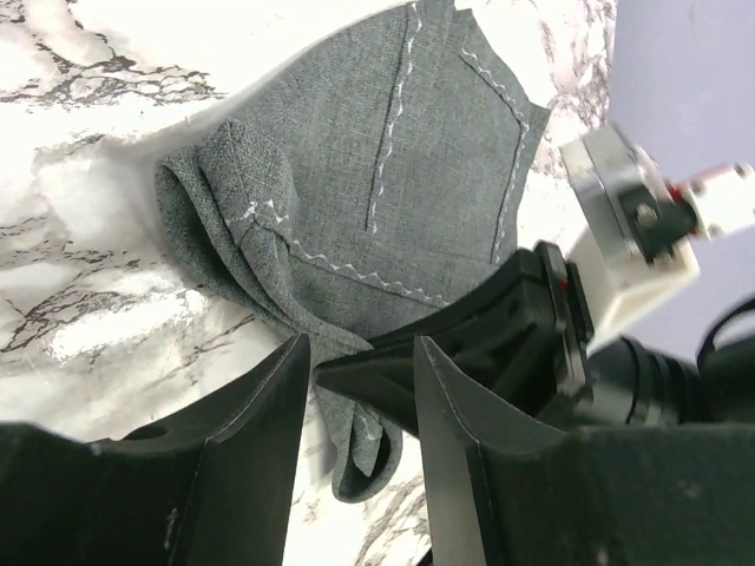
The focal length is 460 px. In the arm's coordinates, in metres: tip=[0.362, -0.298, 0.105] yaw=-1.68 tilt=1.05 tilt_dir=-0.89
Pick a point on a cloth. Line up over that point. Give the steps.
Cloth: at (349, 203)
Spot straight below the gripper: (213, 305)
Gap right in the image ~ 0.088 m
Gap up in the image ~ 0.042 m
Image right, in the arm's axes = (cos(yaw), sin(yaw)) = (cos(-1.68), sin(-1.68)) = (-0.109, -0.994)
Image up, in the arm's axes = (-sin(yaw), cos(yaw)) = (0.994, -0.109)
Move = gap right * image right + gap up * image up = 0.088 * (-0.109, -0.994) + 0.042 * (0.994, -0.109) = (0.032, -0.092) m
Goal = tip + move = (0.362, -0.298) + (0.032, -0.092) = (0.394, -0.390) m
Length of the move = sqrt(0.032**2 + (-0.092)**2) = 0.097 m
Lined up before the move (within 0.02 m)? 0.097 >= 0.02, so no
